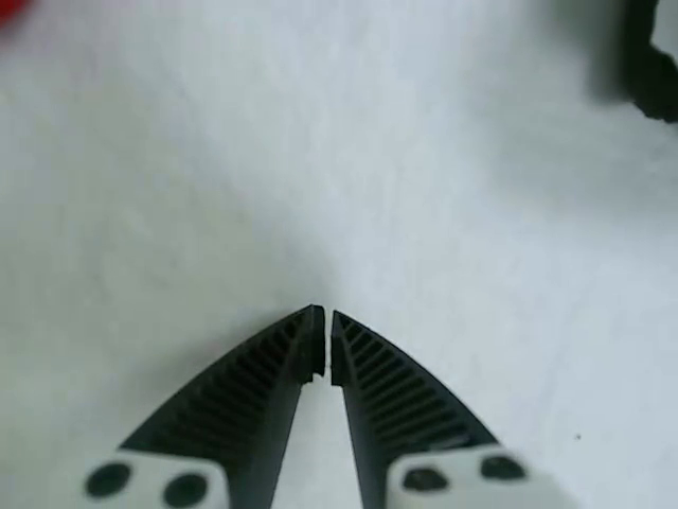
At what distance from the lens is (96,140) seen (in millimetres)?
118

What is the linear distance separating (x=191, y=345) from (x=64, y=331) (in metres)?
0.031

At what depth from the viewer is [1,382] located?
11.8cm

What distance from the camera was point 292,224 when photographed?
126 millimetres

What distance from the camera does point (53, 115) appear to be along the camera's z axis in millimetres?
116

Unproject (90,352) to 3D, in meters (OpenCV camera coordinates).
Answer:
(-0.065, 0.025, 0.121)

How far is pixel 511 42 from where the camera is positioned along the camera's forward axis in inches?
5.16

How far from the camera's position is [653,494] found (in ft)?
0.472

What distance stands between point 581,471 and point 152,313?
12.9 centimetres

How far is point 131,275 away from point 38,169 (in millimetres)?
34

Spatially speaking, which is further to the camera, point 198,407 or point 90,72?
point 90,72

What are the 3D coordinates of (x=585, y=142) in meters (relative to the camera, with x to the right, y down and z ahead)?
(0.066, -0.032, 0.135)

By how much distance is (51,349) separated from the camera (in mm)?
119

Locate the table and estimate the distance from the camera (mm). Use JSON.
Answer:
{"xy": [319, 159], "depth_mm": 126}

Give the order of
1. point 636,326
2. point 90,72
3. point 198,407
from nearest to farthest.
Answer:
point 198,407 → point 90,72 → point 636,326

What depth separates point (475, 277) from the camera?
13.3 cm

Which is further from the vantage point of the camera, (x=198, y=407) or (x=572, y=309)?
(x=572, y=309)

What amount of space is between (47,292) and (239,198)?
5.2 cm
